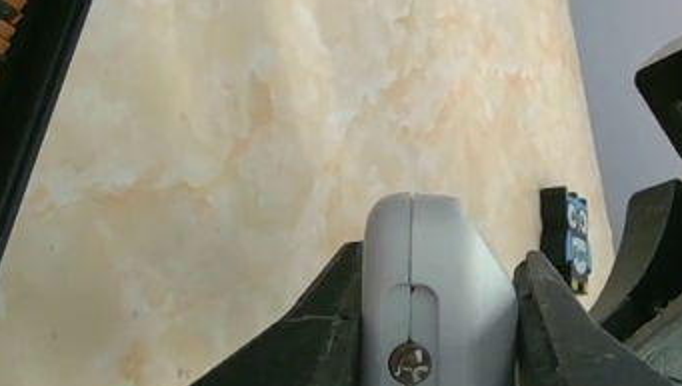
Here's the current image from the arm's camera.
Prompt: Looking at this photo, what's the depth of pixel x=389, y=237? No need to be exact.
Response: I'd estimate 11 centimeters.

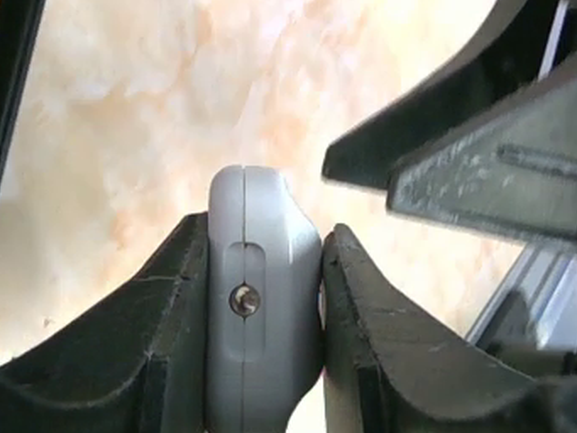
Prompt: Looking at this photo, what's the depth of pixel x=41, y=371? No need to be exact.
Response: I'd estimate 8 centimeters.

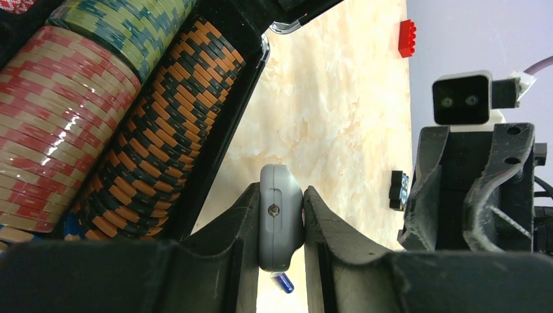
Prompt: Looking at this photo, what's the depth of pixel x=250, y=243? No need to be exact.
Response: I'd estimate 9 centimeters.

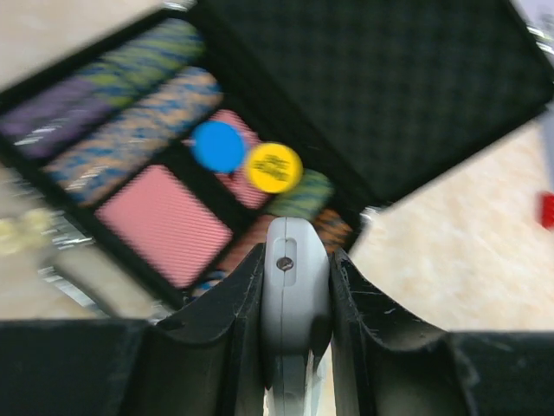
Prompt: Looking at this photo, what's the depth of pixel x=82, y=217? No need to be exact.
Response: I'd estimate 27 centimeters.

